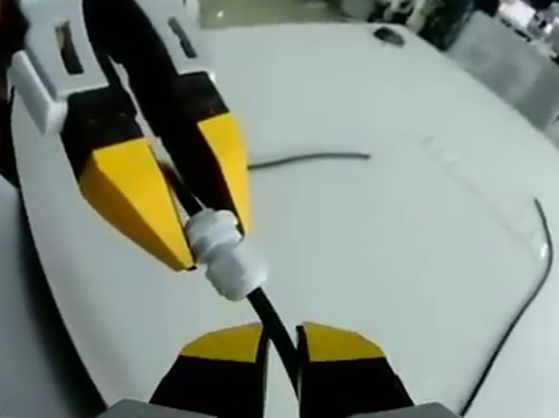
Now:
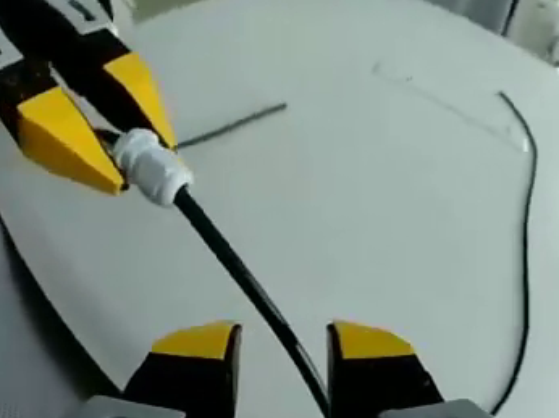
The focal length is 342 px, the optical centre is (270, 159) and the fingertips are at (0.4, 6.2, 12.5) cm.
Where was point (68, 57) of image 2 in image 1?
[158, 96]
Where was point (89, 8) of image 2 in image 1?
[191, 39]
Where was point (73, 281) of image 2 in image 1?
[83, 293]
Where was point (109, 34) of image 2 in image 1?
[207, 80]
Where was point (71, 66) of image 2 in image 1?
[158, 106]
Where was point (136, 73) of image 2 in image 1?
[229, 139]
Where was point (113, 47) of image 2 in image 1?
[211, 100]
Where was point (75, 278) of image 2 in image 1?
[86, 291]
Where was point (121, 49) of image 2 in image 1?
[219, 105]
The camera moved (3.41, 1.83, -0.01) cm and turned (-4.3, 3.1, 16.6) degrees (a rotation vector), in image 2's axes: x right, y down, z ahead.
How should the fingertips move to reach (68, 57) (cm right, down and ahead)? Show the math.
Match in image 1: (158, 96)
Lens distortion: too large to triangulate
Depth ≈ 13.4 cm
Right of the camera ≈ -9.4 cm
Down from the camera ≈ -4.7 cm
Offset = (right, down, depth) - fingertips = (-9.4, -4.7, 13.4) - (0.4, 6.2, 12.5) = (-9.8, -10.9, 0.9) cm
Between the fingers? no
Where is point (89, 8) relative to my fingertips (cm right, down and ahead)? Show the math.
Match in image 1: (191, 39)
Lens distortion: too large to triangulate
Depth ≈ 14.0 cm
Right of the camera ≈ -8.9 cm
Down from the camera ≈ -7.4 cm
Offset = (right, down, depth) - fingertips = (-8.9, -7.4, 14.0) - (0.4, 6.2, 12.5) = (-9.3, -13.6, 1.5) cm
Between the fingers? no
